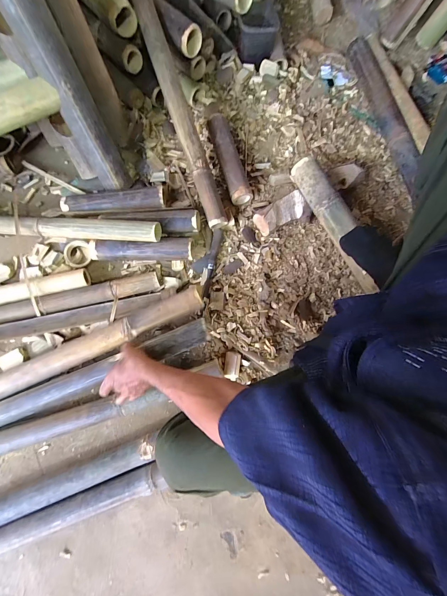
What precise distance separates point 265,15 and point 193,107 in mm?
328

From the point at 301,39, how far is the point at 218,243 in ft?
2.554

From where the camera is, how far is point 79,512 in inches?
21.28

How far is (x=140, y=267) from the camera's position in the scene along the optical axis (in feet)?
2.334

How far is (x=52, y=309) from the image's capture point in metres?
0.642

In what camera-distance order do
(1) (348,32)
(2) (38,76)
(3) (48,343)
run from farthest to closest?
(1) (348,32) > (3) (48,343) > (2) (38,76)

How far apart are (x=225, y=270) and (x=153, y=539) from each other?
63.3 centimetres

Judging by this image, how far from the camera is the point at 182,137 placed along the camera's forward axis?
0.671 m

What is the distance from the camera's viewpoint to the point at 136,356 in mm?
522

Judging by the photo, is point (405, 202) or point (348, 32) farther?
point (348, 32)

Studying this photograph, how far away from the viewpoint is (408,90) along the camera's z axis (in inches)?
31.05

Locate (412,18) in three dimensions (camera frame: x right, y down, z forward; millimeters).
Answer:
(562, -832, 785)

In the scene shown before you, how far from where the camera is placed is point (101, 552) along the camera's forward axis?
1.879 ft

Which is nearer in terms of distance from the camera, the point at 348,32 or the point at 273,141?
the point at 273,141

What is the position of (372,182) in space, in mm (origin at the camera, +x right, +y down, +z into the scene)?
(436, -339, 772)

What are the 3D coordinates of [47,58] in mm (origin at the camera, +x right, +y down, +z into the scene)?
(-336, -457, 502)

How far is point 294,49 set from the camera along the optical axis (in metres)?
0.857

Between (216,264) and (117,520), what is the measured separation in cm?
63.6

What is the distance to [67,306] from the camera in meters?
0.649

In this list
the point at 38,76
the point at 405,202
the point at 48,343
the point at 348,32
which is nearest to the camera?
the point at 38,76

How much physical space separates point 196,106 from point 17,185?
573mm

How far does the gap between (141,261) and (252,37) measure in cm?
71.3
